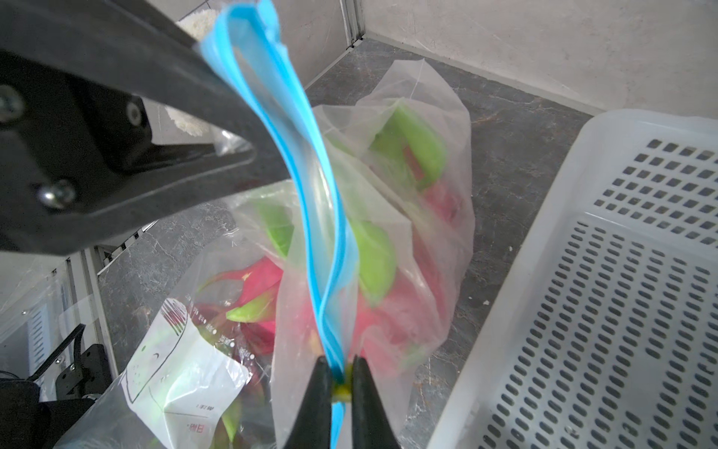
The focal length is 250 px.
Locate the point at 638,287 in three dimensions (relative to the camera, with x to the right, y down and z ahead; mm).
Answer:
(282, 56, 242)

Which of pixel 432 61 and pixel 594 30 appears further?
pixel 432 61

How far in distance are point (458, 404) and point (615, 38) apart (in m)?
0.436

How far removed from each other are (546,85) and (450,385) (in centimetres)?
43.6

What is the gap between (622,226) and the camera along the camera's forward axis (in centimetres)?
26.5

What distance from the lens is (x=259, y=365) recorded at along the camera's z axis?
21.6cm

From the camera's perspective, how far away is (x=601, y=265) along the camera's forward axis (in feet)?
0.850

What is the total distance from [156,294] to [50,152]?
0.417m

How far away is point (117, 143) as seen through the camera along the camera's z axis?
0.255 ft

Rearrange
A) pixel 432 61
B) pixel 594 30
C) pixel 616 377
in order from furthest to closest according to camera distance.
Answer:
1. pixel 432 61
2. pixel 594 30
3. pixel 616 377

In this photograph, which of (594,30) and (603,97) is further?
(603,97)

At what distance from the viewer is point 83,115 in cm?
6.6

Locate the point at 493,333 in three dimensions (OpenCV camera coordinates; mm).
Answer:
(104, 71, 177)

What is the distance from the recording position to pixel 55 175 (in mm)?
61

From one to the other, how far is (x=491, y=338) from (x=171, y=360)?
0.251 metres

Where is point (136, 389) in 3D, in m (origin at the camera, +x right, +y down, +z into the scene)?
(-0.171, 0.125, 0.205)

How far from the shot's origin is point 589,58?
337 millimetres

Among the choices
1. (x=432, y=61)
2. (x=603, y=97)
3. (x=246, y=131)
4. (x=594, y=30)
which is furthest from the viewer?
(x=432, y=61)

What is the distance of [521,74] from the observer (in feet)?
1.344

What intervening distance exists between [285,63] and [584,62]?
0.476 metres

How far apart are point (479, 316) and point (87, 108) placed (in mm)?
322

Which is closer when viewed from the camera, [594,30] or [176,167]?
[176,167]

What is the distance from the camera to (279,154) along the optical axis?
0.219 feet
